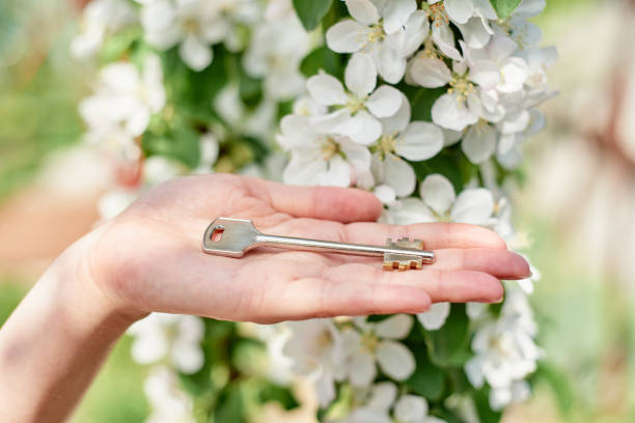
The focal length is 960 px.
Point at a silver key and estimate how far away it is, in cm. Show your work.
Pixel: (250, 238)
Edge pixels: (204, 234), (433, 257)
Size in the image = sqrt((433 - 204)**2 + (257 - 234)**2) = 230 px
Physical size ~ 9.2 cm
Distance from the camera = focal length * physical size / size in the image = 960 * 9.2 / 230 = 38.4 cm
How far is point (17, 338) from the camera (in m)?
0.397
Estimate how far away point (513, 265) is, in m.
0.347
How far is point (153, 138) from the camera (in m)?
0.504
